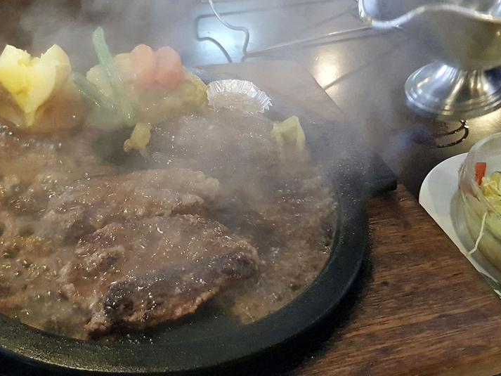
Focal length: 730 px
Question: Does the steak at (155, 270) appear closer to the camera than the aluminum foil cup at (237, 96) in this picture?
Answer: Yes

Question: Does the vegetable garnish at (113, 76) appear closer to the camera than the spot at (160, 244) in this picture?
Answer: No

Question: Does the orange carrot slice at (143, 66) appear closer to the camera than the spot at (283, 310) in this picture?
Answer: No

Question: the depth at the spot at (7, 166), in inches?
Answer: 17.5 inches

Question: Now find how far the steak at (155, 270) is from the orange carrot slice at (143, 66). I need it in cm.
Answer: 14.9 centimeters

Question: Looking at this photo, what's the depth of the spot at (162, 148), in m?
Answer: 0.459 meters

